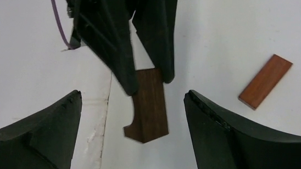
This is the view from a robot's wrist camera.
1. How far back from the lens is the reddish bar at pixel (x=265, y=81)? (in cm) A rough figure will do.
31
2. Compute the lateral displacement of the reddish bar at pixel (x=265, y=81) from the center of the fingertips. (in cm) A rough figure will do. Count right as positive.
+19
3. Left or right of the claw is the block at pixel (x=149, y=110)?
right
